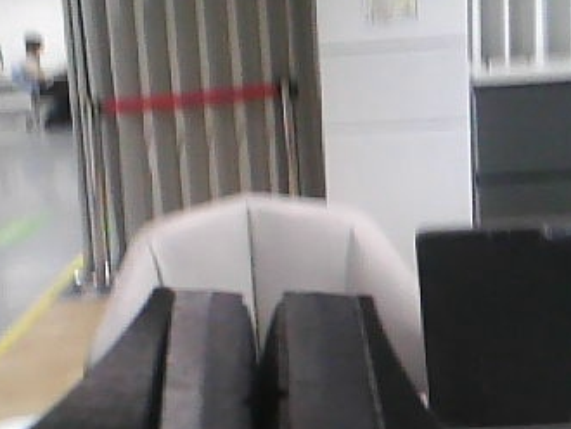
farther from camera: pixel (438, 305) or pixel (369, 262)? pixel (369, 262)
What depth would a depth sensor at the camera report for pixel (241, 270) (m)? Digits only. 1.23
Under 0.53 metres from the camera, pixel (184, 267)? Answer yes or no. no
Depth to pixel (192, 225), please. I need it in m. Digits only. 1.24
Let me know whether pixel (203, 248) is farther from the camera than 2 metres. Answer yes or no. no
